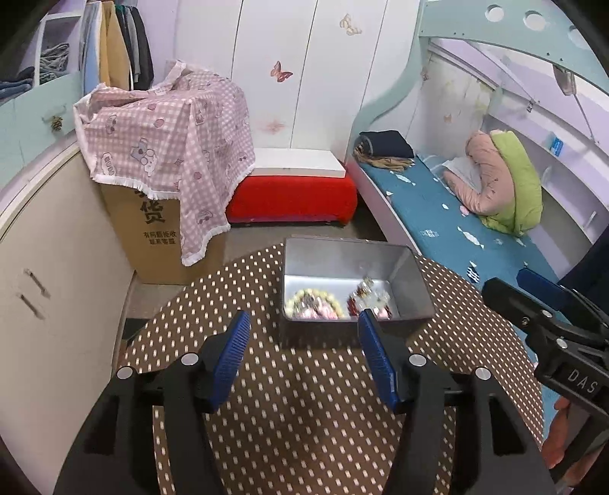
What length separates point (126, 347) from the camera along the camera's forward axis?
0.776 m

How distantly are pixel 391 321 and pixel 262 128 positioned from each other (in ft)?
4.644

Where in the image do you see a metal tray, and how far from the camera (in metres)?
[409,278], 0.250 metres

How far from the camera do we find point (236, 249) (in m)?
1.275

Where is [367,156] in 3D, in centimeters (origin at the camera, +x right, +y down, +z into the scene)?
(36.2, -58.5, 127.2)

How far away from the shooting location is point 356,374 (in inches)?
8.44

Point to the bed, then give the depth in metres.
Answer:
[457, 232], 0.952 metres

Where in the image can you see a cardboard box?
[149, 236]

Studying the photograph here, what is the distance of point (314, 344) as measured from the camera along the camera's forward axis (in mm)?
216

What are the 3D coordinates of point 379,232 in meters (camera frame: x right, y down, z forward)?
(0.500, -0.154, 1.547)

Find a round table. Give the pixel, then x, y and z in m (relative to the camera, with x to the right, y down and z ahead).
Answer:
[305,411], at (-0.001, 0.143, 0.182)

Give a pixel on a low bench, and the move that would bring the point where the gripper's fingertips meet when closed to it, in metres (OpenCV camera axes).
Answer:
[293,194], offset (-0.066, -0.366, 1.128)

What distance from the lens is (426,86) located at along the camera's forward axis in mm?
1142

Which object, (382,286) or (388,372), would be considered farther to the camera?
(382,286)

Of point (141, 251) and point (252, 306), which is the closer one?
point (252, 306)

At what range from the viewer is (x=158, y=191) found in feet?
2.008

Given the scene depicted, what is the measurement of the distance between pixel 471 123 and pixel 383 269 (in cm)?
197.8

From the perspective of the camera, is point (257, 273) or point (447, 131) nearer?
point (257, 273)

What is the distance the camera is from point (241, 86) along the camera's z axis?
3.464 feet

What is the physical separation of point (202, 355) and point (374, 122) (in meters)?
1.627

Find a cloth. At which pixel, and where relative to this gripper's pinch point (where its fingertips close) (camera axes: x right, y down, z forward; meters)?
(168, 141), offset (-0.400, -0.366, 0.411)

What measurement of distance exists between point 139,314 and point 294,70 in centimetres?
153.4

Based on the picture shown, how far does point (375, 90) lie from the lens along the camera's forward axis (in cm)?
117.8
